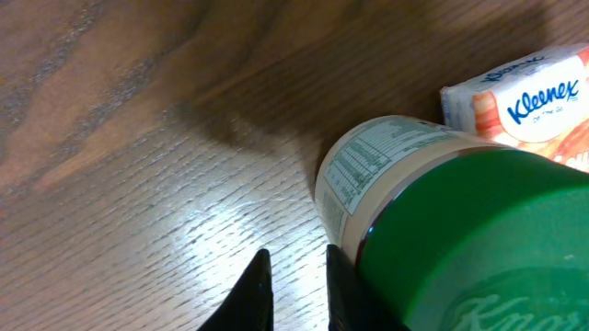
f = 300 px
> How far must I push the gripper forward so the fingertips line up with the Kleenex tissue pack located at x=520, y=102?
3.5cm
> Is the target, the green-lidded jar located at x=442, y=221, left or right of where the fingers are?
right
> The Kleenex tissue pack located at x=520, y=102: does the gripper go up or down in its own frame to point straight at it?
up
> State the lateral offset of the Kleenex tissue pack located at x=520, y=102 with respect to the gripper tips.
8.2cm to the right
